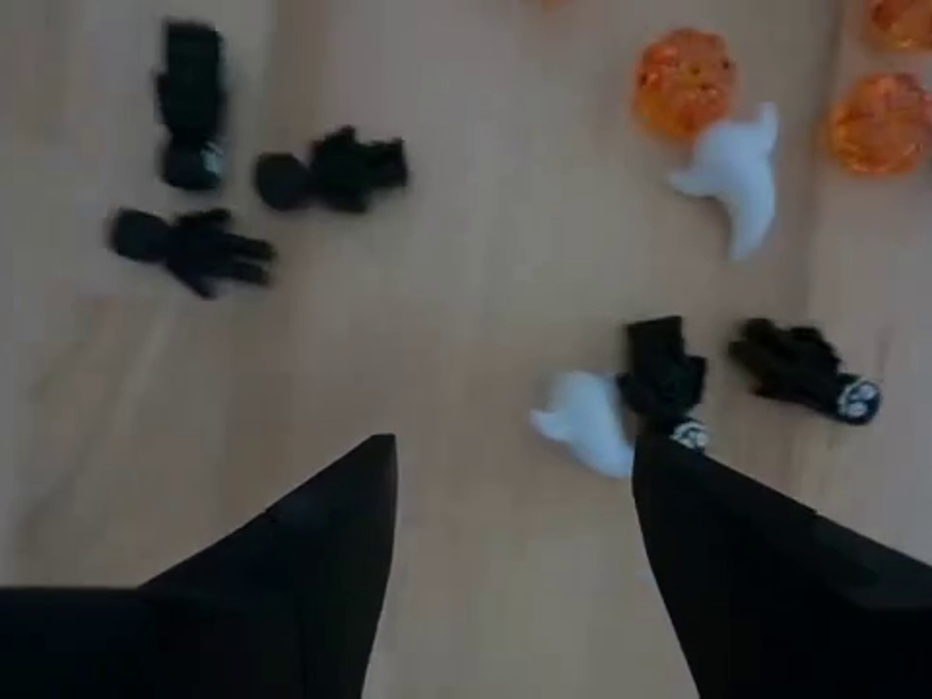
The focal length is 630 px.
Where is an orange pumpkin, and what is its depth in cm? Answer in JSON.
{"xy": [688, 68], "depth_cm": 14.8}
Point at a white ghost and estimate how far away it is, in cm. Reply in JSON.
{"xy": [727, 175], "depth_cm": 14.8}
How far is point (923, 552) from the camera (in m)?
0.159
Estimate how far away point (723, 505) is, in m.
0.077
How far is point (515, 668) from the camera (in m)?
0.153
